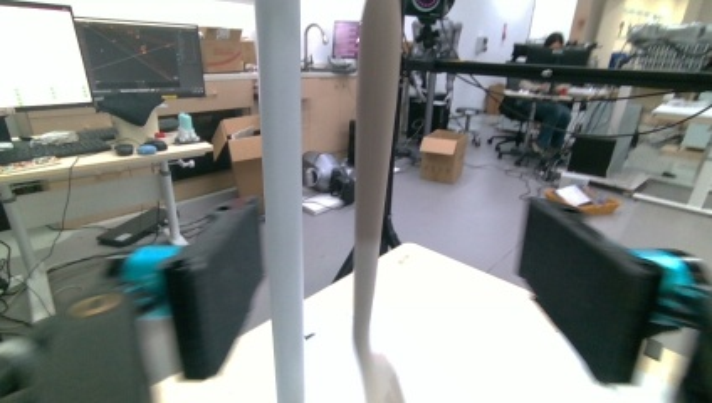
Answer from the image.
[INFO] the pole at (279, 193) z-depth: 17.8 centimeters.
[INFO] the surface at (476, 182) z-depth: 316.2 centimeters.
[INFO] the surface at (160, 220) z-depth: 213.6 centimeters.
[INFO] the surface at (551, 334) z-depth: 54.1 centimeters.
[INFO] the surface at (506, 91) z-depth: 392.0 centimeters.
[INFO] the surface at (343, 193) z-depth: 255.3 centimeters.
